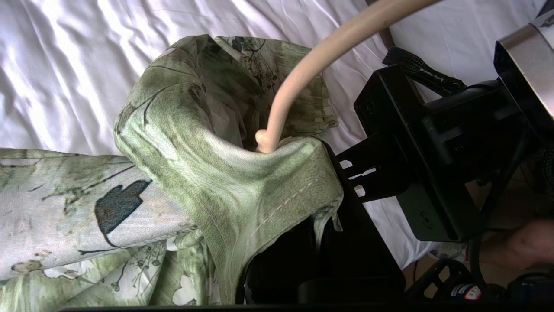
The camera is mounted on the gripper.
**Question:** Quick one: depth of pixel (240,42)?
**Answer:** About 40.3cm.

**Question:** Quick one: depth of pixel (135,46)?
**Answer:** About 37.9cm.

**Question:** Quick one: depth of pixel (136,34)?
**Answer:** About 38.2cm.

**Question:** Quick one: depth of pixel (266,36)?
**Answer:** About 44.9cm.

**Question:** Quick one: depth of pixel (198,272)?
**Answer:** About 32.5cm.

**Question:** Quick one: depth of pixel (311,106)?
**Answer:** About 45.0cm.

